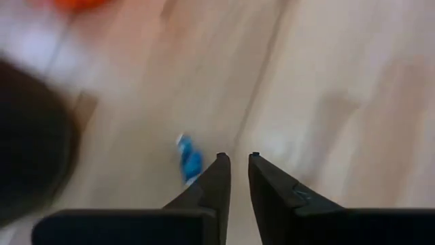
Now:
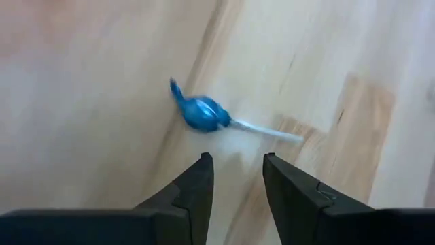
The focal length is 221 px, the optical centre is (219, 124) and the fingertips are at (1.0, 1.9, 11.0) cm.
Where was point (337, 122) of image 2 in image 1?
[377, 97]
